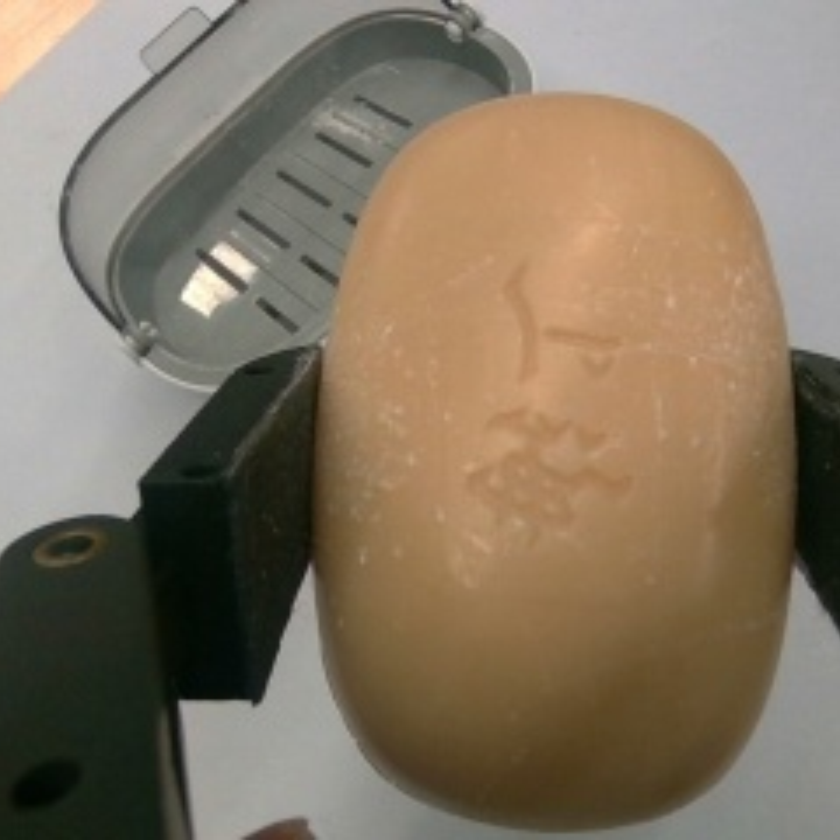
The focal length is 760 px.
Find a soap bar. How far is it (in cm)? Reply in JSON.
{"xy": [554, 498], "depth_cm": 8.1}
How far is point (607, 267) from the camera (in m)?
0.088
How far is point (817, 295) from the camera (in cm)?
22.7
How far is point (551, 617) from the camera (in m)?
0.079
